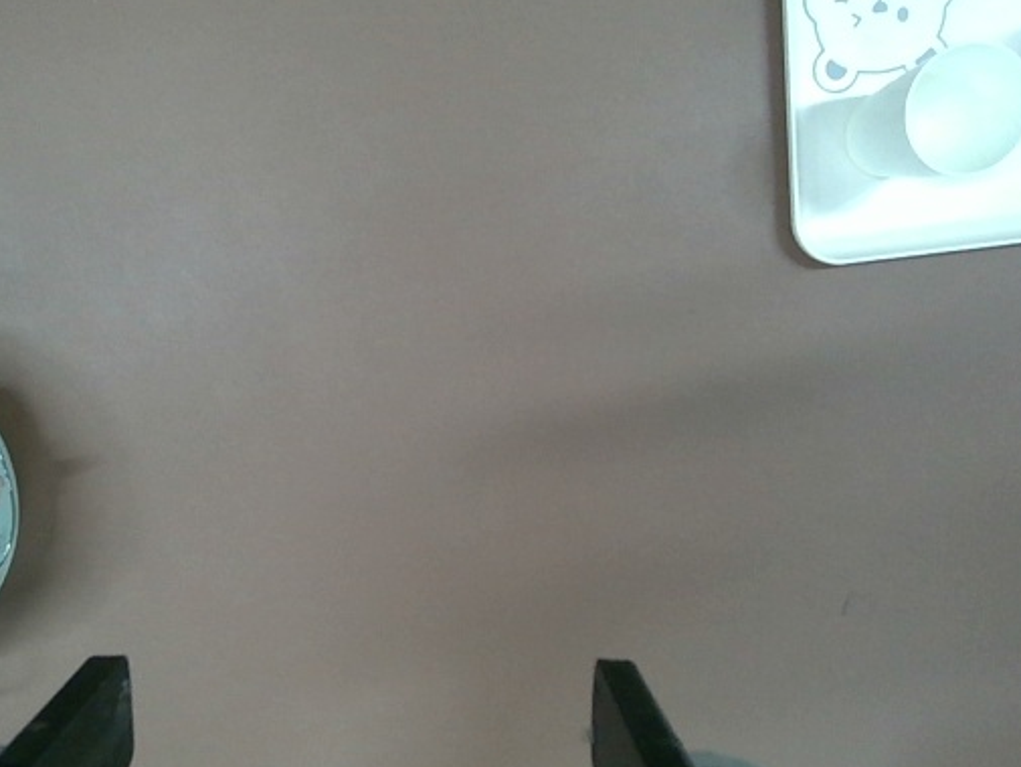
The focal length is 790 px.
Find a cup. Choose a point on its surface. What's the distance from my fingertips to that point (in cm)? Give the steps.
Where the fingertips would meet: at (361, 702), depth ~ 16.4 cm
Cup: at (955, 114), depth ~ 46.2 cm
Ahead = object depth - fingertip depth = 46.2 - 16.4 = 29.8 cm
Right of the fingertips ~ 33.4 cm
Down from the fingertips ~ -23.5 cm
Total distance = sqrt(ahead**2 + right**2 + down**2) = sqrt(29.8**2 + 33.4**2 + (-23.5)**2) = 50.6 cm
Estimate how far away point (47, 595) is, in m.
0.58
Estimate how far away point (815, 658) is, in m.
0.60
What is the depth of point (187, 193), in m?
0.54
